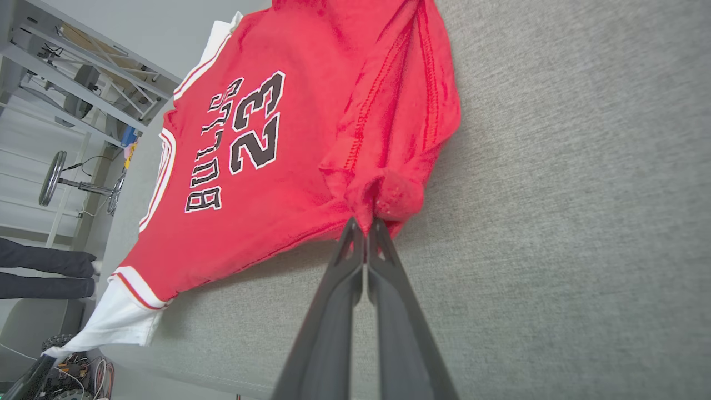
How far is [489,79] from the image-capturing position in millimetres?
143

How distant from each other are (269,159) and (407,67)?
0.423 ft

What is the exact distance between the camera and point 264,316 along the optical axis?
0.694 ft

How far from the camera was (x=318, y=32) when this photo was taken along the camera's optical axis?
0.228 metres

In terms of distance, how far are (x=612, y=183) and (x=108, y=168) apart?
140.75 inches

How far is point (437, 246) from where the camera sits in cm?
14.2

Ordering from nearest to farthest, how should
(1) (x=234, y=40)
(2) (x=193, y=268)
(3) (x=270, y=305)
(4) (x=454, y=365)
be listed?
(4) (x=454, y=365)
(3) (x=270, y=305)
(2) (x=193, y=268)
(1) (x=234, y=40)

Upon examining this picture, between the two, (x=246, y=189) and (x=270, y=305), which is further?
(x=246, y=189)

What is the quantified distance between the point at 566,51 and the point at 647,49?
3.0 cm

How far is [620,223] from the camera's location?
103mm

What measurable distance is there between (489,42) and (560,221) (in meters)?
0.103

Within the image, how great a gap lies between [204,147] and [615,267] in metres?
0.356

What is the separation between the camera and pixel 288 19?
0.881 feet

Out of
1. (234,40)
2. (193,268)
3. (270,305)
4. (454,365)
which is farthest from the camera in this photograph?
(234,40)

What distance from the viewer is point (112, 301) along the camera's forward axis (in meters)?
0.258

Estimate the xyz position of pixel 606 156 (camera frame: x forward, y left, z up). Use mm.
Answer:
(109, -105, 18)

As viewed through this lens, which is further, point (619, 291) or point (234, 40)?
point (234, 40)

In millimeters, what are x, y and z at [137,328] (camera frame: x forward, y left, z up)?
(254, 209, -125)

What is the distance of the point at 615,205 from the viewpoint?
0.105m

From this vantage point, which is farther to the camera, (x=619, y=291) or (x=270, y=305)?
(x=270, y=305)

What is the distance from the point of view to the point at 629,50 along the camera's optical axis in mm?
111

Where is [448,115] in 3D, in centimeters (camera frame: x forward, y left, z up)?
(14.0, -4.8, 4.3)

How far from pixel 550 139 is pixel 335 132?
11.8cm
